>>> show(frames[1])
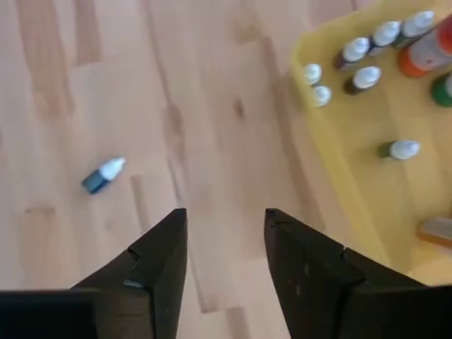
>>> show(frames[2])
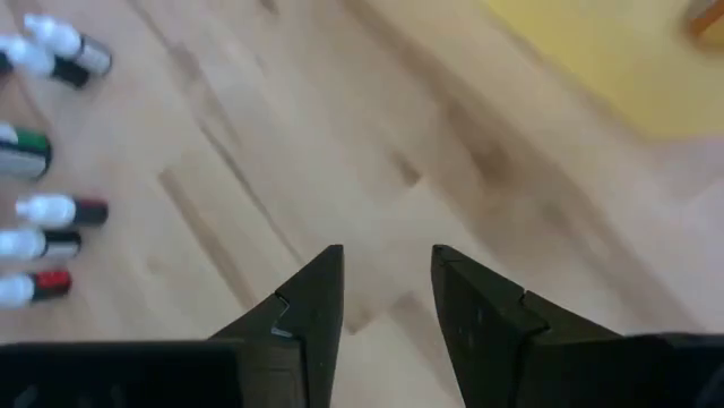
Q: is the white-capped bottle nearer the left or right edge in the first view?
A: right
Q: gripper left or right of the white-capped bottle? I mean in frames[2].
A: right
